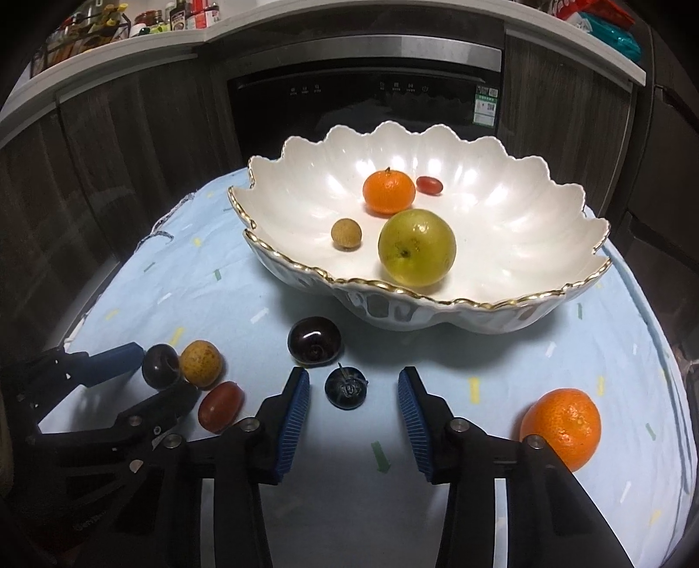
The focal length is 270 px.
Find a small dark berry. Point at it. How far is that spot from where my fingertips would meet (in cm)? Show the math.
Where the fingertips would meet: pixel (355, 375), depth ≈ 12.9 cm
Small dark berry: pixel (346, 389), depth ≈ 12.3 cm
Forward = object depth - fingertip depth = 12.3 - 12.9 = -0.6 cm
Right of the fingertips ≈ -0.5 cm
Down from the fingertips ≈ 0.5 cm
Straight-line distance = √(forward² + right² + down²) = √((-0.6)² + (-0.5)² + 0.5²) = 0.9 cm
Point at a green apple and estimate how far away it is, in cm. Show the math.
Location: (416, 246)
Edge pixels: (391, 217), (442, 278)
Size in pixels = √((442 - 391)² + (278 - 217)²) = 80 px
Actual size ≈ 4.6 cm
Depth = focal length · actual size / size in pixels = 270 · 4.6 / 80 = 15.5 cm
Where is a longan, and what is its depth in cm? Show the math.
Location: (346, 234)
Edge pixels: (346, 218), (346, 251)
Size in pixels = 251 - 218 = 33 px
Actual size ≈ 2.4 cm
Depth = focal length · actual size / size in pixels = 270 · 2.4 / 33 = 19.6 cm
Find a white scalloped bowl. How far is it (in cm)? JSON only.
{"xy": [547, 244], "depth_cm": 17.3}
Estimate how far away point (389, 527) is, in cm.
8.5
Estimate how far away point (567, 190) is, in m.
0.166
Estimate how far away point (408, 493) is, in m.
0.095
